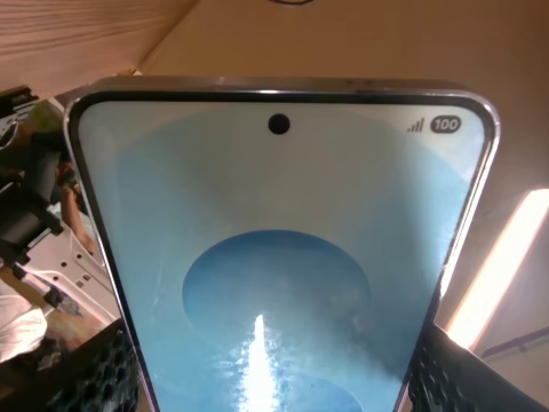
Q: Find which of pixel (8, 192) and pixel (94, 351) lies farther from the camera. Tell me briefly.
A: I'd go with pixel (8, 192).
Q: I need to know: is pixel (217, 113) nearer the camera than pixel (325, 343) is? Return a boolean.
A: true
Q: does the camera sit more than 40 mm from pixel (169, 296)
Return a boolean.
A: true
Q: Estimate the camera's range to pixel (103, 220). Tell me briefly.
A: I'd say 71 mm.
